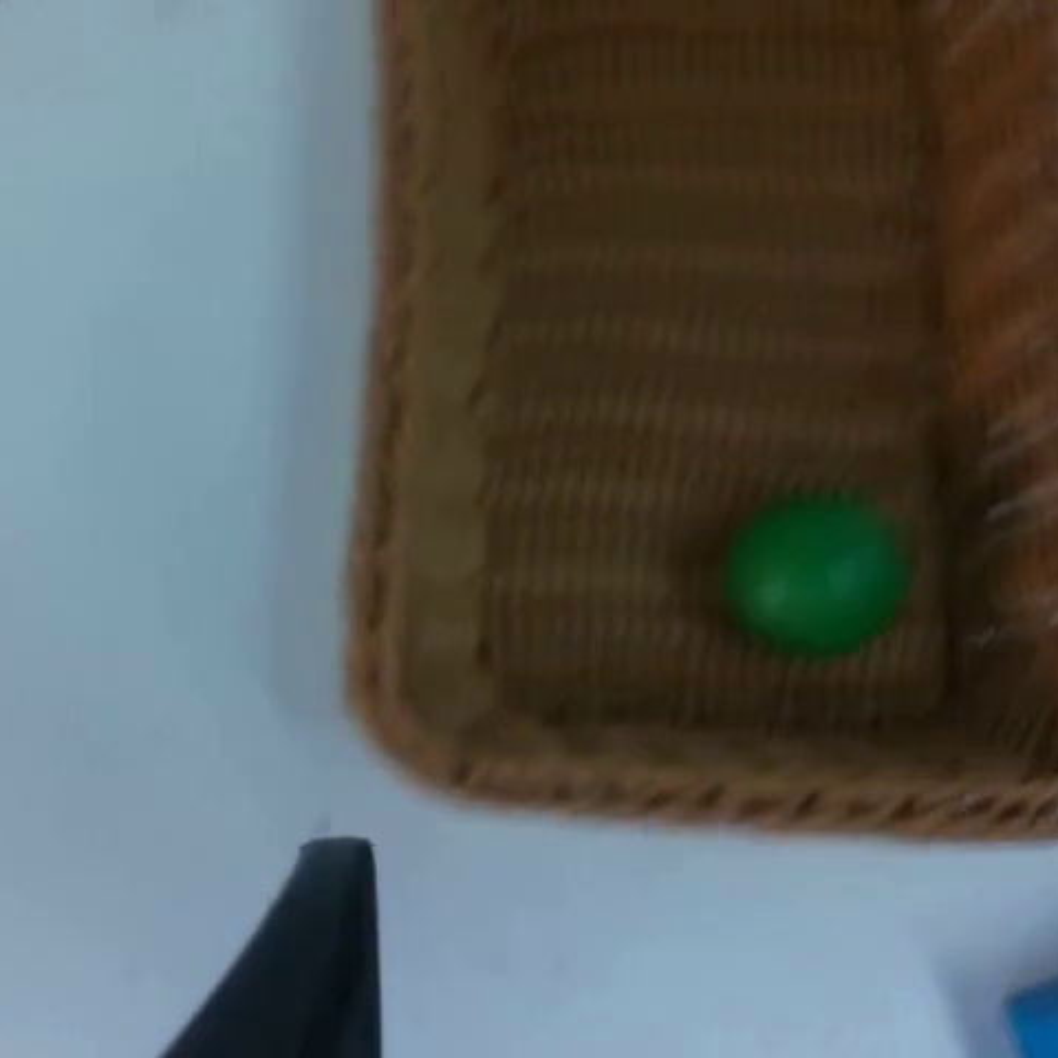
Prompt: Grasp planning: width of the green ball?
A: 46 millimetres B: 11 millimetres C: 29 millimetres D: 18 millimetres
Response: A

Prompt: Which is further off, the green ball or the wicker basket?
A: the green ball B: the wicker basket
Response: B

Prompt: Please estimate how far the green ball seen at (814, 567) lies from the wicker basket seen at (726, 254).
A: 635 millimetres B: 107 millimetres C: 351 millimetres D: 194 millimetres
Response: B

